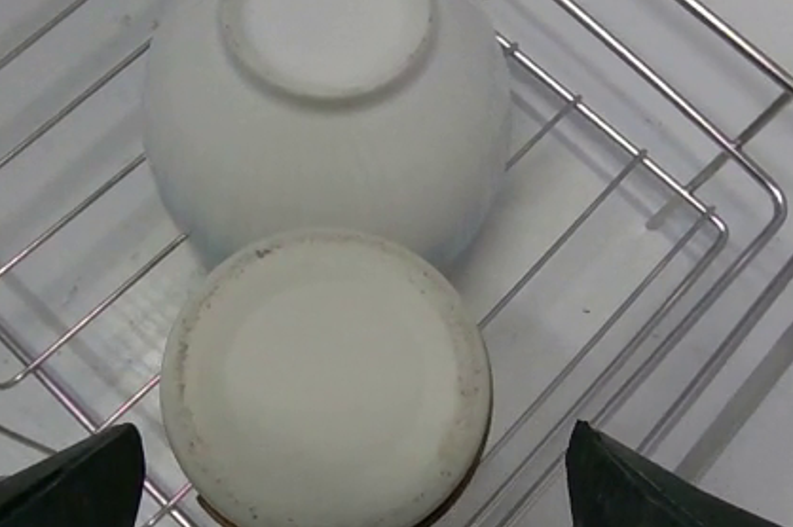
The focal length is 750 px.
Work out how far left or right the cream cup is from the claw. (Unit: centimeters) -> 0.4 cm to the left
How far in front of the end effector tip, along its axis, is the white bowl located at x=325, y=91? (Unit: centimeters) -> 8.3 cm
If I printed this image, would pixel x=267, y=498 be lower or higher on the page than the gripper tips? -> lower
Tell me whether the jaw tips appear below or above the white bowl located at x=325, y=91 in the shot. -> below
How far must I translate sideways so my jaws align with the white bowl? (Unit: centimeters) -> 0.8 cm to the left
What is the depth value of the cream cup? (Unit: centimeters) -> 14.1 cm
